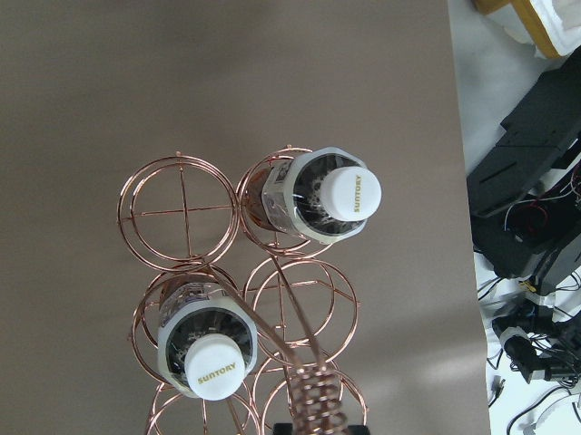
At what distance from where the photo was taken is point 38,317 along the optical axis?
18.84 inches

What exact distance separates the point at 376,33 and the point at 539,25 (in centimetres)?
20.5

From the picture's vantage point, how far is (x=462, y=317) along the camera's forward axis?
55.6cm

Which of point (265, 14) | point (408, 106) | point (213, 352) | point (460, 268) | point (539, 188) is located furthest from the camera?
point (539, 188)

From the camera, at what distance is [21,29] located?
427 millimetres

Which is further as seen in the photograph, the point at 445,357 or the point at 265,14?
the point at 445,357

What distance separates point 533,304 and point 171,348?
60.3 cm

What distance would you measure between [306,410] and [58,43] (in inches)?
17.43

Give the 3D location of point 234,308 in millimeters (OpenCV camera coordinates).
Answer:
(-37, 59, 278)

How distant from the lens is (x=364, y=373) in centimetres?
55.0

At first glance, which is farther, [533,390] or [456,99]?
[533,390]

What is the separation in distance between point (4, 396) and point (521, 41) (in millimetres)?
795

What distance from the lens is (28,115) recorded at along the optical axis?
1.449 ft

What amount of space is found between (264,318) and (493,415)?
481mm

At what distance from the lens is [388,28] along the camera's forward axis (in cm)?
47.9

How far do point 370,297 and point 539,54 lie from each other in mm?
393

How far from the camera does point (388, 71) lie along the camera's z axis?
1.598 feet

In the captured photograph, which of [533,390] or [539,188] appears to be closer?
[539,188]

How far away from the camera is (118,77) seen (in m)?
0.448

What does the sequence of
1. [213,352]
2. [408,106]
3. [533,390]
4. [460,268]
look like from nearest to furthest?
[213,352] < [408,106] < [460,268] < [533,390]

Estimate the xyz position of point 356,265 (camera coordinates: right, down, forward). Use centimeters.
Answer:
(8.1, 5.7, 52.3)

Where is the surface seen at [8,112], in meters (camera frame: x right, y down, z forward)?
(-0.294, -0.112, 0.438)

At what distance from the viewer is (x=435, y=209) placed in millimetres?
525
